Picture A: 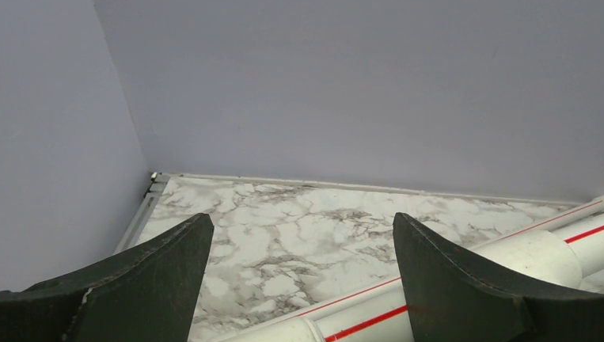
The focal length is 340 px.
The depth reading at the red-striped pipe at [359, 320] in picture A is 12 cm.
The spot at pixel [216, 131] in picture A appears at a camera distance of 70 cm.
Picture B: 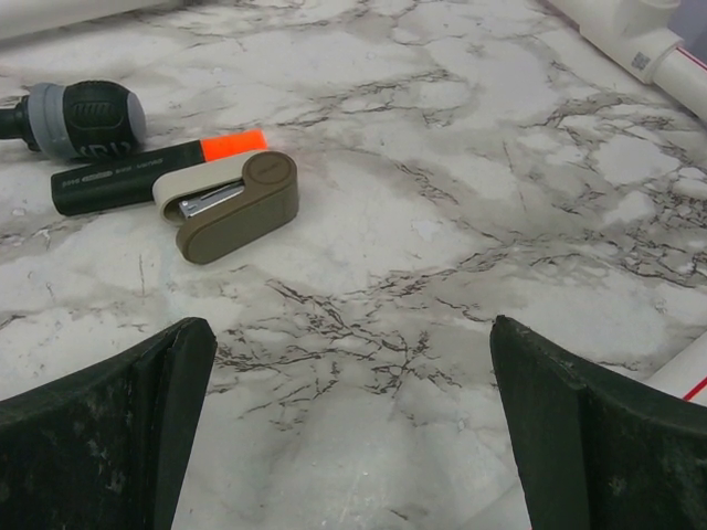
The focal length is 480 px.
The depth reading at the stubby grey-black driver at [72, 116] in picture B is 23 cm.
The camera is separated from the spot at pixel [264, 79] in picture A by 62 cm.
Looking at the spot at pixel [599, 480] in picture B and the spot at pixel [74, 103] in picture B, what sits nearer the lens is the spot at pixel [599, 480] in picture B.
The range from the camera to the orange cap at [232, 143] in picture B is 25 cm.
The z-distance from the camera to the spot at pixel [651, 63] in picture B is 32 cm.
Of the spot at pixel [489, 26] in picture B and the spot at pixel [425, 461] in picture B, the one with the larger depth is the spot at pixel [489, 26] in picture B.
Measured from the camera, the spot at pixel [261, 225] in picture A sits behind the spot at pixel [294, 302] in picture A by 12 cm.
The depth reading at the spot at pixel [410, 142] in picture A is 68 cm.
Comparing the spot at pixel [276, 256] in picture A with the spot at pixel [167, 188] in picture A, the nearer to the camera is the spot at pixel [276, 256] in picture A.
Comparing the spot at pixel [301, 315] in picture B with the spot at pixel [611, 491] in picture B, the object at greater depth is the spot at pixel [301, 315] in picture B.
